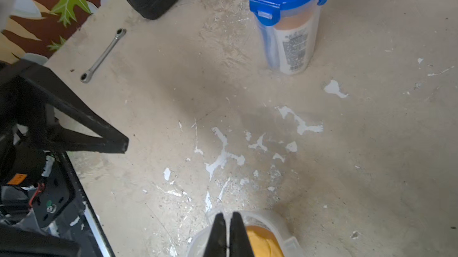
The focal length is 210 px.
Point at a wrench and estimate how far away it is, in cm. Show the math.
Position in the image: (85, 78)
Opposite edges: (82, 82), (124, 28)
Size in the image = √((124 − 82)² + (82 − 28)²) = 68 px
Real size ≈ 14.2 cm
Distance = focal length × real size / size in the image = 210 × 14.2 / 68 = 43.9 cm
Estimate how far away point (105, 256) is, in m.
0.313
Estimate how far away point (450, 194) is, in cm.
22.6
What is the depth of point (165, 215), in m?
0.308
